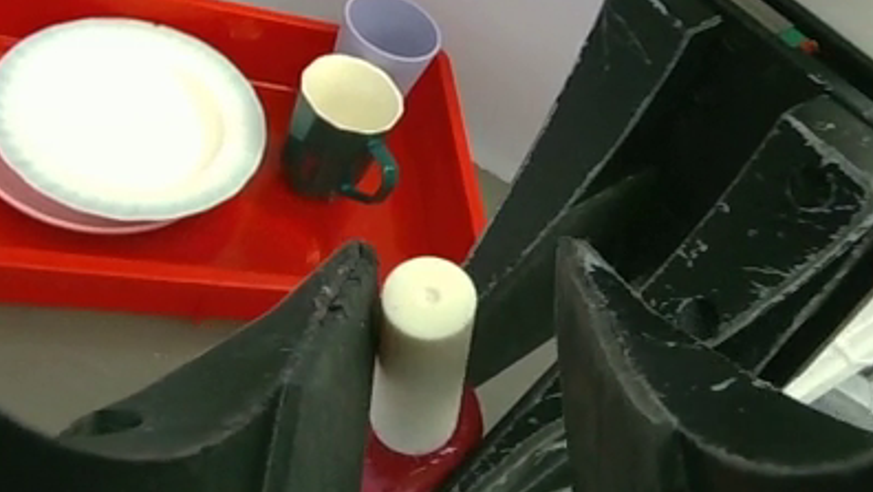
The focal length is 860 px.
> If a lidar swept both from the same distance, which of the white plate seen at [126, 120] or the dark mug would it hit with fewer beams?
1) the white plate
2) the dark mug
2
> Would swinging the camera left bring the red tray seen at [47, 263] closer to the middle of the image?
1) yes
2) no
1
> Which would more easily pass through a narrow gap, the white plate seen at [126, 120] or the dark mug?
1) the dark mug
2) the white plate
1
